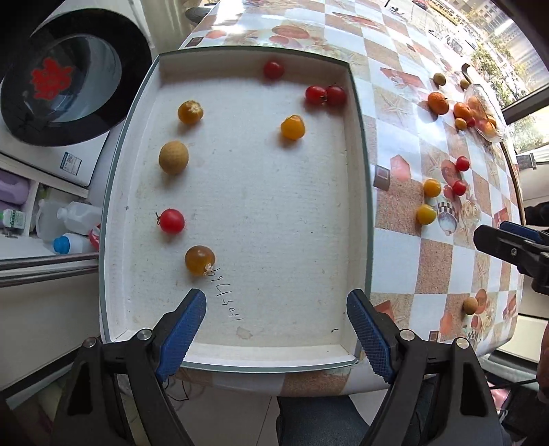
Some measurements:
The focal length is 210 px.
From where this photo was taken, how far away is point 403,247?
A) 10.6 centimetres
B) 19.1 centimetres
B) 19.1 centimetres
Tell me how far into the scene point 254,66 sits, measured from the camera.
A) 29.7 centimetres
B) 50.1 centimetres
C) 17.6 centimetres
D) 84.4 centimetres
C) 17.6 centimetres
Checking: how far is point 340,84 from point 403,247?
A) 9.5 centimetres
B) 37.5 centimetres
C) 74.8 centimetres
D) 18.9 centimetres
D) 18.9 centimetres
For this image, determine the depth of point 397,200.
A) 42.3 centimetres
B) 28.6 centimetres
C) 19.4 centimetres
C) 19.4 centimetres
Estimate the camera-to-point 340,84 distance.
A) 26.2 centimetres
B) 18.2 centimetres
B) 18.2 centimetres
